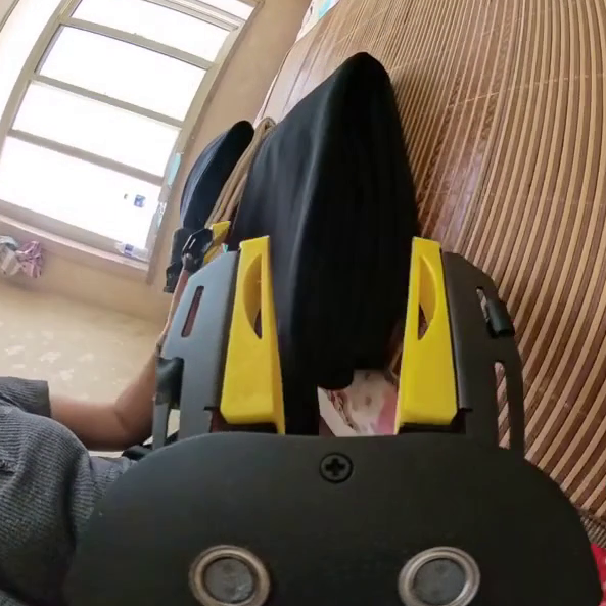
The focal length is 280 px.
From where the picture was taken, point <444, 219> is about 17.0 centimeters away.
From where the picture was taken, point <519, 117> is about 11.8 centimeters away.
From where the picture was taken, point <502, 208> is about 13.1 centimeters away.
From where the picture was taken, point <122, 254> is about 146.6 centimeters away.
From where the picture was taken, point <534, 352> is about 10.8 centimeters away.
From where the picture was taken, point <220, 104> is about 126.7 centimeters away.
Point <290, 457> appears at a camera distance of 5.3 centimeters.
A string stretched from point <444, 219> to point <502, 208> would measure 4.4 centimeters.
